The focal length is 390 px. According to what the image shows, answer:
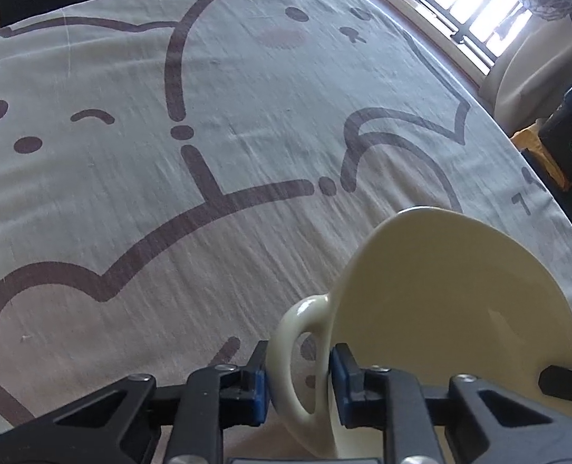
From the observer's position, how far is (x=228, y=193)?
227mm

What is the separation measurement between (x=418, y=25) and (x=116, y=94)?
249.4 cm

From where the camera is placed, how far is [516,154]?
360mm

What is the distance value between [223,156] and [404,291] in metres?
0.133

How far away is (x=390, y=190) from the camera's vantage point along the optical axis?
269mm

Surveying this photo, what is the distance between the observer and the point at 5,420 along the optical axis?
13.2 centimetres

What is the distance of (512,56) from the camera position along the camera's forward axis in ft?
5.732

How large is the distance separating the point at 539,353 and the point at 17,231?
0.301 m

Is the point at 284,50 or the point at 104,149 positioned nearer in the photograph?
the point at 104,149

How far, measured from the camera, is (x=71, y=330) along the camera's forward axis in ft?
0.538

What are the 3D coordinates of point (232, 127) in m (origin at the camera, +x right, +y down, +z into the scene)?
(-0.035, -0.069, 0.251)

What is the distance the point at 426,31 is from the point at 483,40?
14.49 inches

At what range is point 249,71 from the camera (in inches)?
11.14

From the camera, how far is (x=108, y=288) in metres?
0.180

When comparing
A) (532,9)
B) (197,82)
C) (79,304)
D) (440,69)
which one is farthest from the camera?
(532,9)

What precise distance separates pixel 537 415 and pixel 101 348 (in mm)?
174

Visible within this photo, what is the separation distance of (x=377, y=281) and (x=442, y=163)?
0.175 m

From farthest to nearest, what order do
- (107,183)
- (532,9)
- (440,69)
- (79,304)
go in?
1. (532,9)
2. (440,69)
3. (107,183)
4. (79,304)

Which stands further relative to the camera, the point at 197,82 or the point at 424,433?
the point at 197,82

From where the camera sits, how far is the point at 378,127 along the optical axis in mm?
297

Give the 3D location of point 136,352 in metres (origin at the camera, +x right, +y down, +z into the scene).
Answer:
(-0.071, 0.056, 0.170)

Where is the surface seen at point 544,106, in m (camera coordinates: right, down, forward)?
(1.337, -0.688, 1.662)

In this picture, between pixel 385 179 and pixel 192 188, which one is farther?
pixel 385 179
